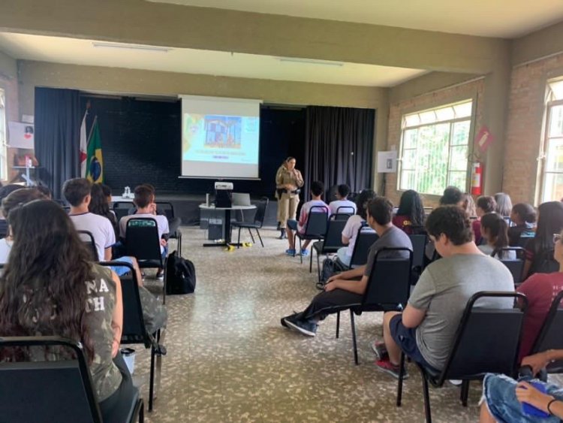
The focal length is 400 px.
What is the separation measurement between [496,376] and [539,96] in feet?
15.5

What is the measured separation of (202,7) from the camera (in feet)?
15.2

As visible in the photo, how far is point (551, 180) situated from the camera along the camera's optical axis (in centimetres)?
498

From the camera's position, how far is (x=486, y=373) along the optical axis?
5.57 feet

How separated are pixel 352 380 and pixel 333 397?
0.73 ft

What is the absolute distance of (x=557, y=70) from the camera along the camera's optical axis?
472cm

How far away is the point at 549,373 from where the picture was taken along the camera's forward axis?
1772 mm

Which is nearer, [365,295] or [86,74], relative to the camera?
[365,295]

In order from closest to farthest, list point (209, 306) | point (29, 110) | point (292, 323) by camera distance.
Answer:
1. point (292, 323)
2. point (209, 306)
3. point (29, 110)

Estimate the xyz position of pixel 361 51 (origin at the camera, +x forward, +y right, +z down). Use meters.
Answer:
(5.11, 1.02, -2.05)

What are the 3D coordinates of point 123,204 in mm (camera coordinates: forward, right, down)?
(6352, -2515, -108)

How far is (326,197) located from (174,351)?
22.1 ft

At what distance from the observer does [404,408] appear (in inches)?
82.4

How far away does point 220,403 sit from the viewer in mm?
2090

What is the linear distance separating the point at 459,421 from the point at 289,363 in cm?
101

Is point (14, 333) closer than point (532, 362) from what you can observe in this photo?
Yes

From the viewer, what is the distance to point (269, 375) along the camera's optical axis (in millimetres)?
2395

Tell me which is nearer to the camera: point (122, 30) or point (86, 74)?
point (122, 30)

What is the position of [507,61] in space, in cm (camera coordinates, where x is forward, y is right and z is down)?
(545, 309, -205)

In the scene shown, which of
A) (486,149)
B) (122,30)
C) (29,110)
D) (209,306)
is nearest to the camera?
(209,306)

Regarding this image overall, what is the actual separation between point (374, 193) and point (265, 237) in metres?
3.61

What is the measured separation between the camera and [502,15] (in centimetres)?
461

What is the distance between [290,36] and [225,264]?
2943 mm
